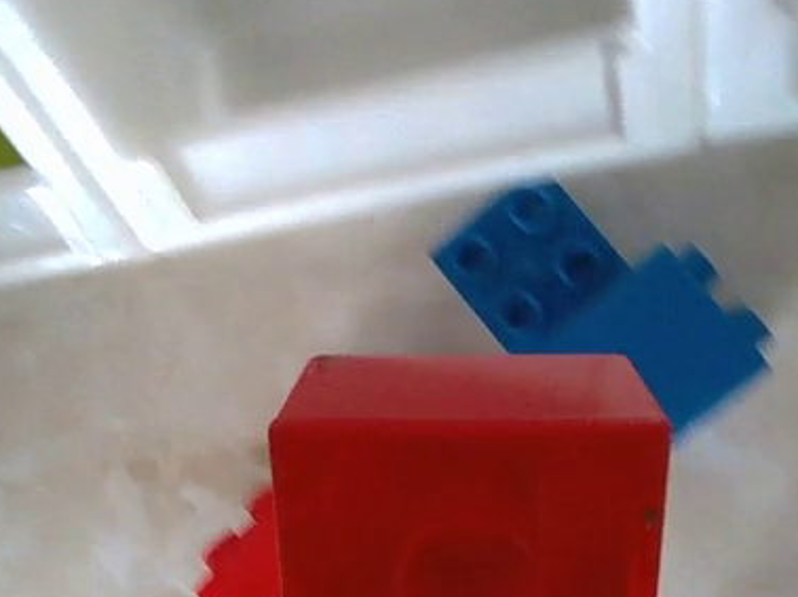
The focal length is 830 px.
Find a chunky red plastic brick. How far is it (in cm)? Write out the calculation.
Location: (471, 503)
Edges: (283, 592), (655, 592)
Apparent size = 655 − 283 = 372 px
Actual size ≈ 2.9 cm
Depth = focal length × actual size ÷ apparent size = 830 × 2.9 ÷ 372 = 6.5 cm
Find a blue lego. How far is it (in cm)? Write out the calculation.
Location: (528, 262)
Edges: (476, 310), (587, 217)
Apparent size = √((587 − 476)² + (310 − 217)²) = 145 px
Actual size ≈ 3.1 cm
Depth = focal length × actual size ÷ apparent size = 830 × 3.1 ÷ 145 = 17.7 cm
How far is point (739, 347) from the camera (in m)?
0.158
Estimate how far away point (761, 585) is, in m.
0.187
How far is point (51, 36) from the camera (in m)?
0.146
